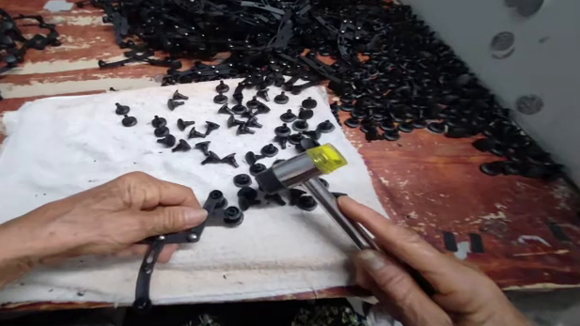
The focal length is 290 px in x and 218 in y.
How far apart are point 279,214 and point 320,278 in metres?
0.064

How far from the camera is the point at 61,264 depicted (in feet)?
0.705

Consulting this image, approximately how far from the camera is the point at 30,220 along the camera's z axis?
0.143 metres

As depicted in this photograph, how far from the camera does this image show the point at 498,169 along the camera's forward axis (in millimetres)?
329

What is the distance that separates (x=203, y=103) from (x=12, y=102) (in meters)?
0.255

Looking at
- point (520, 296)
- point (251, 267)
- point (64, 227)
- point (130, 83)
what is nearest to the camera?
point (64, 227)

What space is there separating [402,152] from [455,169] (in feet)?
0.160

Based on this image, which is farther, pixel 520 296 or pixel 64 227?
pixel 520 296

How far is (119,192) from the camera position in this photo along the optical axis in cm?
17.3

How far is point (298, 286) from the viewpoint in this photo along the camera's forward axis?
244 millimetres

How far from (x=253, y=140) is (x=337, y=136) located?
0.081 m

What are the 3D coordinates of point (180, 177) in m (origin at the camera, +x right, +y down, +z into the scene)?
(-0.098, 0.019, 0.256)

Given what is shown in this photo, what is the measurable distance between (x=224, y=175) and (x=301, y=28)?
0.275 metres

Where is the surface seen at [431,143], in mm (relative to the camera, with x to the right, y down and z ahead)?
(139, -30, 339)

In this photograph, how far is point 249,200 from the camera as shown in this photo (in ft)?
0.838

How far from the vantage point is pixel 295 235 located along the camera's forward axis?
24.9 cm

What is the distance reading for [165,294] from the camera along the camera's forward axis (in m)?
0.225

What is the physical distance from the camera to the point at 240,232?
24.3cm

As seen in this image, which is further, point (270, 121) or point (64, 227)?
point (270, 121)

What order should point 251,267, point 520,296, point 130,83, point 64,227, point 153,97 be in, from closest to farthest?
point 64,227
point 251,267
point 153,97
point 130,83
point 520,296

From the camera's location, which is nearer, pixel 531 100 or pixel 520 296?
pixel 531 100

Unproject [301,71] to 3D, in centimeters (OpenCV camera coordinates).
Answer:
(1.4, -14.2, 33.8)

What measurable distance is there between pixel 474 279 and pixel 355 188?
11.2cm
